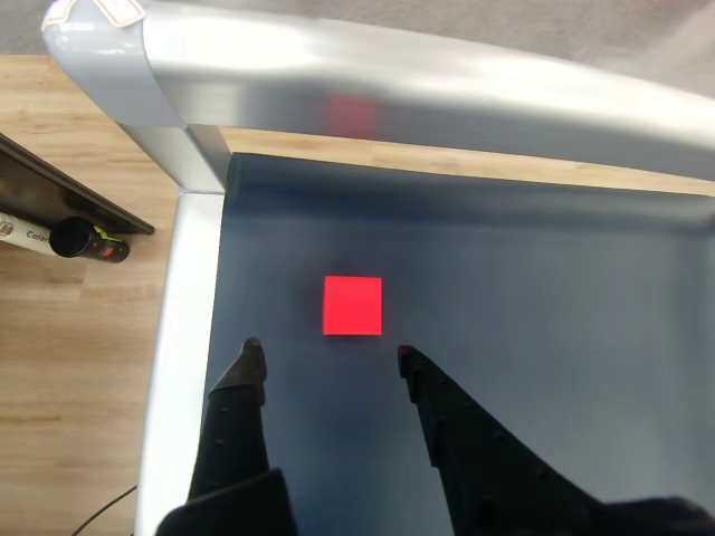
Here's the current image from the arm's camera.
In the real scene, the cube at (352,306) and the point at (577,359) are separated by 0.168 m, point to point.
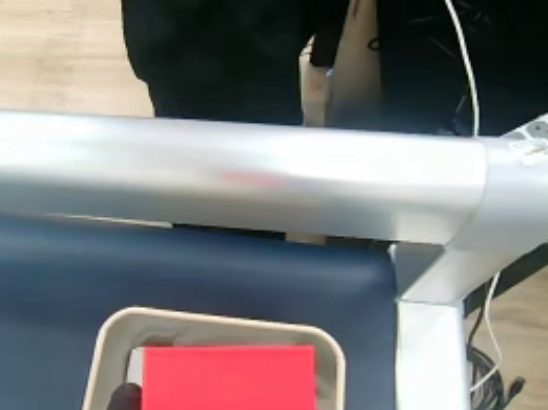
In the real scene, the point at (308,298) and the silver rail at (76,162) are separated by 0.127 m, point to point.
